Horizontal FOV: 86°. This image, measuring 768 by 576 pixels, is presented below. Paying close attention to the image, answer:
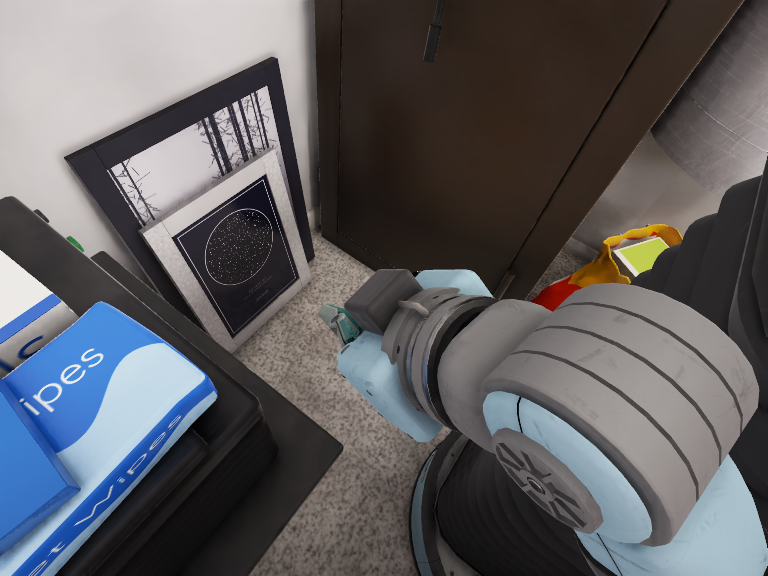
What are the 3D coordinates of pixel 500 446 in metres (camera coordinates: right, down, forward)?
(0.036, 0.049, 0.126)

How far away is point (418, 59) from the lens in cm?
83.8

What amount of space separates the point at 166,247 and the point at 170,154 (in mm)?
202

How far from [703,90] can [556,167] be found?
1.691 feet

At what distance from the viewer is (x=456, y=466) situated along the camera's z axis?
0.87 meters

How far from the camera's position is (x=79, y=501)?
232 millimetres

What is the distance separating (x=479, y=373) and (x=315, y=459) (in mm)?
399

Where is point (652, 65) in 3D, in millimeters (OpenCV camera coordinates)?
(406, -337, 619)

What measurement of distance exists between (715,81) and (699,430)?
121.4cm

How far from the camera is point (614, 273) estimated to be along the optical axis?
117.2cm

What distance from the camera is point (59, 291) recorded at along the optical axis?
0.38m

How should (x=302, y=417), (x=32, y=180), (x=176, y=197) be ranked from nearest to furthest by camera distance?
(x=302, y=417) → (x=32, y=180) → (x=176, y=197)

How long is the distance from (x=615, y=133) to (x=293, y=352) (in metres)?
1.00

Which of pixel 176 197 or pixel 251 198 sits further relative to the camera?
pixel 251 198

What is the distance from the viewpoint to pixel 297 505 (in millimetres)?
464

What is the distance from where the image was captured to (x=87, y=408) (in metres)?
0.26

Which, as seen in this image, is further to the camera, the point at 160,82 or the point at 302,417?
the point at 160,82

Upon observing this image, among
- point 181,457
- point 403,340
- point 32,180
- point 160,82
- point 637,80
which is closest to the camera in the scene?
point 403,340

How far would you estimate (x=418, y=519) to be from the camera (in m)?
0.89

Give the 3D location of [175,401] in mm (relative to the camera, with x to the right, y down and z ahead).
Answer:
(-137, 74, 268)

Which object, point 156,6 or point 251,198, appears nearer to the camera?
point 156,6

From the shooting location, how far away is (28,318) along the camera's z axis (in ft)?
0.93

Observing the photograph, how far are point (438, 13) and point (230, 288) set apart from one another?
823 mm
